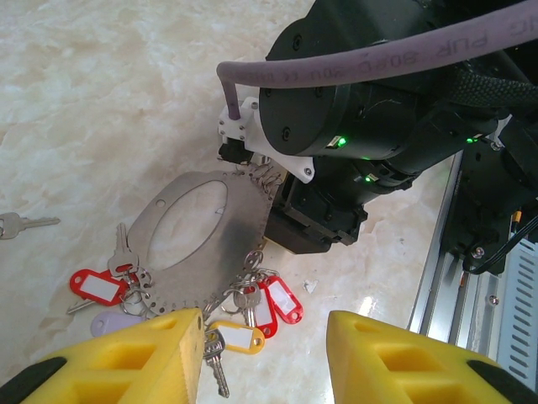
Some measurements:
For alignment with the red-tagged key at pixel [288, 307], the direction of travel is right.
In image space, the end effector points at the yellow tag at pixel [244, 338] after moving down.
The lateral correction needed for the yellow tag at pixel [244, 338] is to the left.
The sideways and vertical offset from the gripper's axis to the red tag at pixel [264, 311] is 1 millimetre left and 146 millimetres down.
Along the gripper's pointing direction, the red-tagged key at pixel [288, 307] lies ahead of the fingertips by 162 millimetres.
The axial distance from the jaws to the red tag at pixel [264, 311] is 157 millimetres.
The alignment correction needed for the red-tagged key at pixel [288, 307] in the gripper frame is 21 millimetres right and 146 millimetres down.
